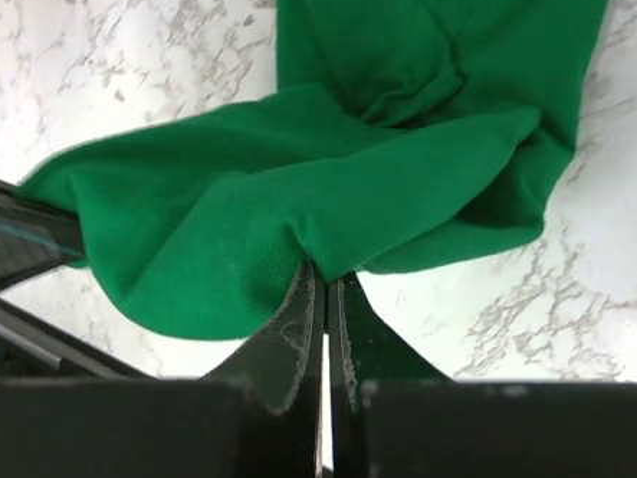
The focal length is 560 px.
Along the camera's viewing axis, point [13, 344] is 535 mm out.
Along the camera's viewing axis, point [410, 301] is 339 mm out.
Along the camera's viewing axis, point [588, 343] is 296 mm out.
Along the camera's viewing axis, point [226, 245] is 152 mm out.
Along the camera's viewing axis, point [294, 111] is 276 mm out.
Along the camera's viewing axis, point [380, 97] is 294 mm out.
